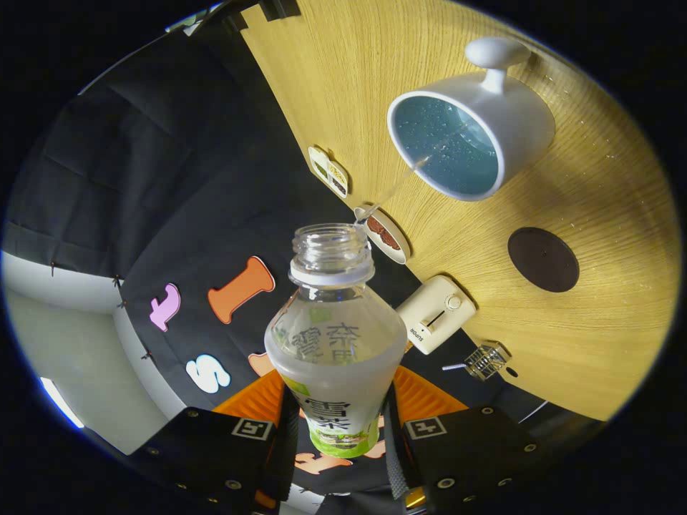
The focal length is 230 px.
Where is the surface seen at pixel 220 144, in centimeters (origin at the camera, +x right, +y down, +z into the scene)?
(-58.8, -63.4, 89.9)

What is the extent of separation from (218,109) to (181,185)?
0.491m

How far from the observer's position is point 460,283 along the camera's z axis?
48.2cm

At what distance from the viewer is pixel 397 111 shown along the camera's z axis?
0.369 ft

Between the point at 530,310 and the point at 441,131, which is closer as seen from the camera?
the point at 441,131

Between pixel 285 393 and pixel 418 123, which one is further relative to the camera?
pixel 418 123

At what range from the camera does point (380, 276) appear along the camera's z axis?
2.493ft

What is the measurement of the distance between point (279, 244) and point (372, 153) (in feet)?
1.936

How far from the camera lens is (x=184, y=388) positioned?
0.810 meters

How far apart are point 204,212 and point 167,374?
3.359ft

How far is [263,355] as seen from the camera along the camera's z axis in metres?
0.770

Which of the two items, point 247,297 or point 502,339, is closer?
point 502,339

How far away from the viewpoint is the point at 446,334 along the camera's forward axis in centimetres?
42.3

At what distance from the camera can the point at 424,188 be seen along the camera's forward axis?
333 mm

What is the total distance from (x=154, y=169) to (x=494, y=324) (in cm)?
146.9

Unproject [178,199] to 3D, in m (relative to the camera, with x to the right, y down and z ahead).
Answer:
(-0.873, -0.363, 0.990)

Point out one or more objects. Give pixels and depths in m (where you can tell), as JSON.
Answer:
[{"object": "dark round coaster", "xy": [542, 259], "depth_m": 0.200}, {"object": "divided spice dish", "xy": [329, 170], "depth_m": 0.591}, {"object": "small white appliance", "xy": [436, 313], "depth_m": 0.435}, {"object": "clear plastic bottle", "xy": [335, 336]}, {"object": "little wire basket", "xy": [486, 360]}, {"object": "round dish", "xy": [382, 233]}]

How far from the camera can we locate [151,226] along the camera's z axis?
982 mm
